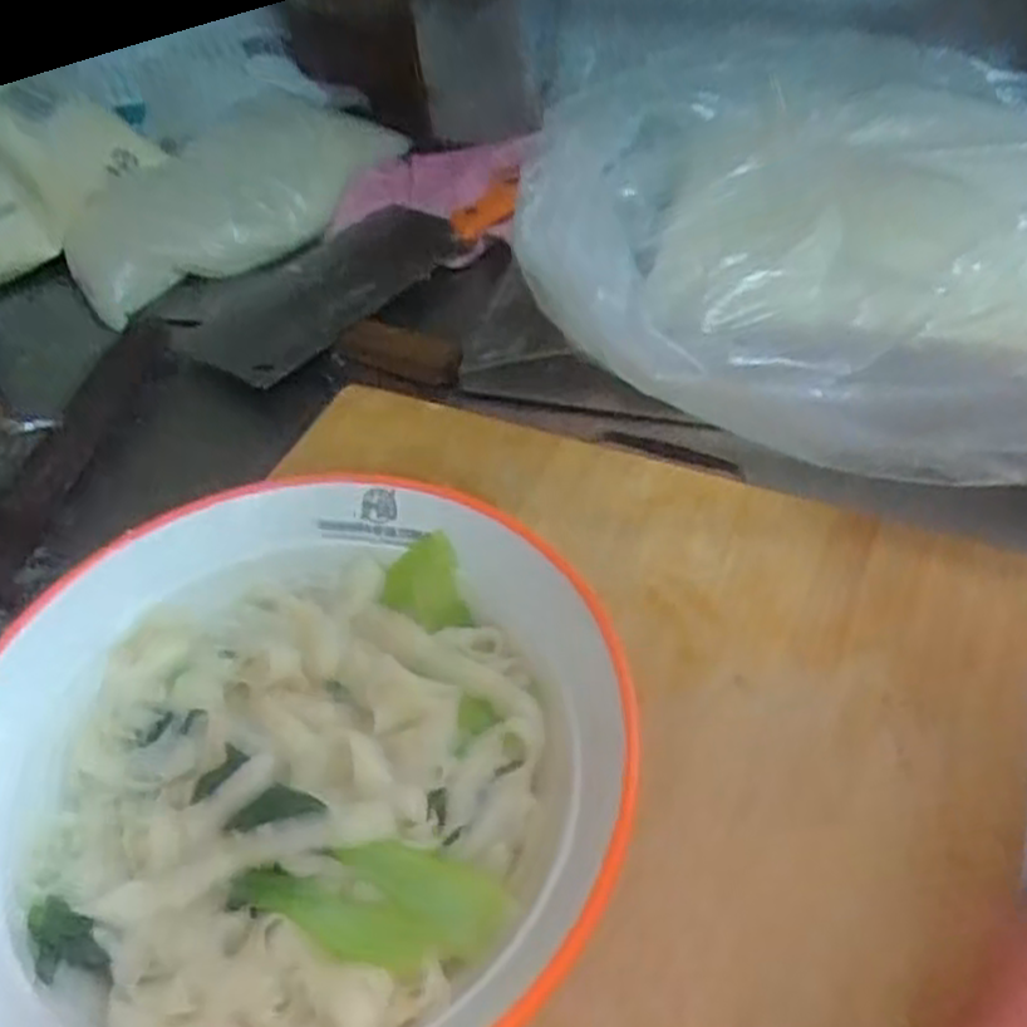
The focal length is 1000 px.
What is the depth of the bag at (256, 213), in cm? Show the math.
Edges: (87, 303), (390, 129)
Real size: about 23.3 cm
Size in pixels = sqrt((390 - 87)^2 + (303 - 129)^2) = 349 px
Depth = focal length * real size / size in pixels = 1000 * 23.3 / 349 = 66.8 cm
